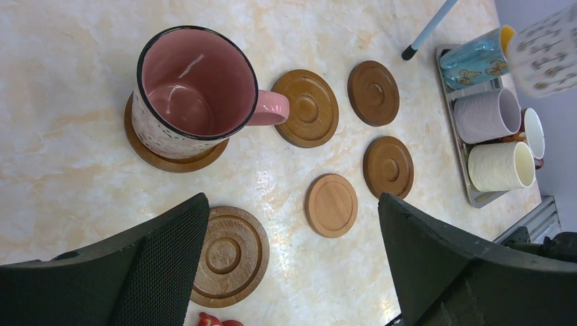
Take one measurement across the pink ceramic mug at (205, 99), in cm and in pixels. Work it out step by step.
True size: about 8.6 cm
Opposite edges: (178, 26), (221, 141)
Apparent size = sqrt((221 - 178)^2 + (141 - 26)^2) = 123 px
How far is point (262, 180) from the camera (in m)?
0.369
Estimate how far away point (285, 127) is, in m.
0.384
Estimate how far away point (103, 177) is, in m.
0.282
